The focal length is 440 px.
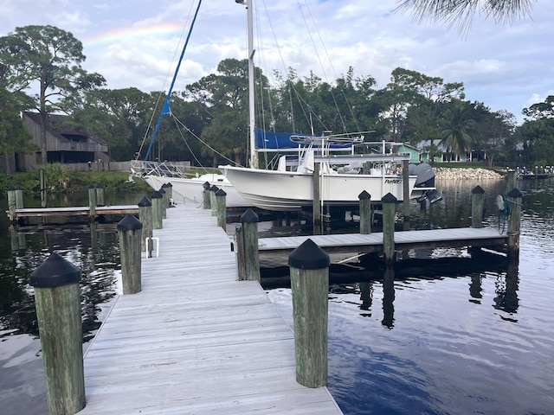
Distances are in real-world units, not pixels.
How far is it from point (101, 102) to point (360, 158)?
146 ft

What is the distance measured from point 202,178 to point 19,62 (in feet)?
89.3

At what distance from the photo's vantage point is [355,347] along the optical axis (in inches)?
295

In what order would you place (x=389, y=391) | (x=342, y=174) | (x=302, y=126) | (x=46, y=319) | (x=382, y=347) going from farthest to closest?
(x=302, y=126), (x=342, y=174), (x=382, y=347), (x=389, y=391), (x=46, y=319)

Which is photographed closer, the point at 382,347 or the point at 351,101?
the point at 382,347

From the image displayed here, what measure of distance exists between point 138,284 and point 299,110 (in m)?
57.1

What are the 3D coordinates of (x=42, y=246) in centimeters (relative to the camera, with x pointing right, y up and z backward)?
(-889, -150, -1678)

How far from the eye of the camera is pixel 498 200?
43.5 feet

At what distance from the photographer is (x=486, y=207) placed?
28531mm

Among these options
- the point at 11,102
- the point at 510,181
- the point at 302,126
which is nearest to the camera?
the point at 510,181

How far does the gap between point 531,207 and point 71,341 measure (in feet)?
97.6

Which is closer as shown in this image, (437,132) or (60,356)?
(60,356)

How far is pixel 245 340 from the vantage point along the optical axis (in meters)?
5.38

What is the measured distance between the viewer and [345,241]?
1262 cm

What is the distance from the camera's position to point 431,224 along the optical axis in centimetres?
2178

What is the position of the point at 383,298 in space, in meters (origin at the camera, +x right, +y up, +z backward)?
(2.52, -2.15, -10.41)

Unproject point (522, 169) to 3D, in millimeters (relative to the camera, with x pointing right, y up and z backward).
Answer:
(36794, 5646, -66250)

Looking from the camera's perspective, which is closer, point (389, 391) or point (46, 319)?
point (46, 319)

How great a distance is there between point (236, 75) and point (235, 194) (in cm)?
4858

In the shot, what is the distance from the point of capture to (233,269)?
350 inches

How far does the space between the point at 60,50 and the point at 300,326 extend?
168ft

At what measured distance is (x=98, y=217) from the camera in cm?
2361

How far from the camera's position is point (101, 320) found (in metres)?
8.80
